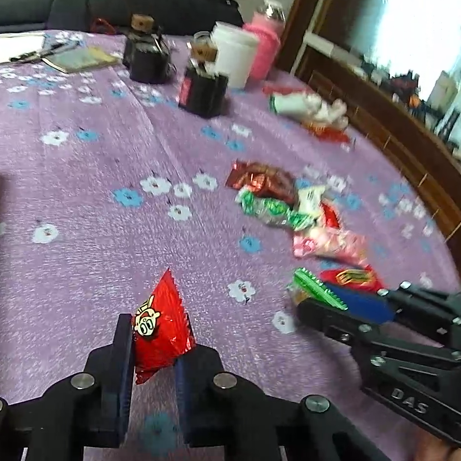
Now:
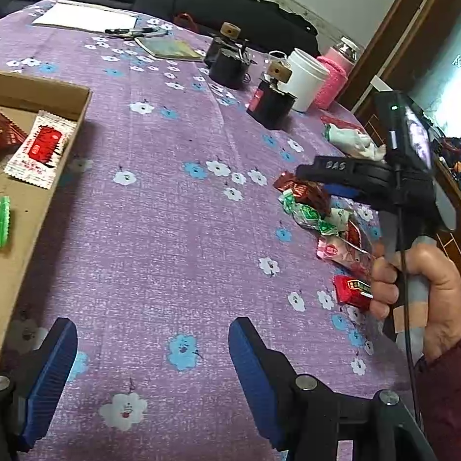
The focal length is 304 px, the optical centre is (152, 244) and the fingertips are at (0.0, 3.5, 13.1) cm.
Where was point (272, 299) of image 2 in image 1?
[254, 331]
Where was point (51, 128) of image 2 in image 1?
out of view
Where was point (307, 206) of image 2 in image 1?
[271, 199]
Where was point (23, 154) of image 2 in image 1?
out of view
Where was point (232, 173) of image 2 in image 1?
[174, 186]
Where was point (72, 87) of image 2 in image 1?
out of view
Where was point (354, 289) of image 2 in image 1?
[347, 282]
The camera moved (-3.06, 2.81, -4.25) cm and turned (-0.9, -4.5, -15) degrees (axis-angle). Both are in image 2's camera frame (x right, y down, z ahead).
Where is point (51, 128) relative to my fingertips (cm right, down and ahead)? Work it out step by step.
Match in image 1: out of view, so can't triangulate
Estimated depth: about 23.2 cm
Right of the camera: about -8.5 cm
Down from the camera: about -9.7 cm
From the fingertips = (right, down, depth) - fingertips = (-8.5, -9.7, 23.2) - (0.0, 3.5, 13.1) = (-8.5, -13.2, 10.1) cm
Between the fingers? no
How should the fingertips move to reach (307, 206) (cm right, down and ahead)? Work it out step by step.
Match in image 1: (271, 199)
Lens distortion: too large to triangulate
Estimated depth: about 28.0 cm
Right of the camera: about 15.9 cm
Down from the camera: about -3.9 cm
From the fingertips = (right, down, depth) - fingertips = (15.9, -3.9, 28.0) - (0.0, 3.5, 13.1) = (15.9, -7.4, 14.9) cm
Between the fingers? no
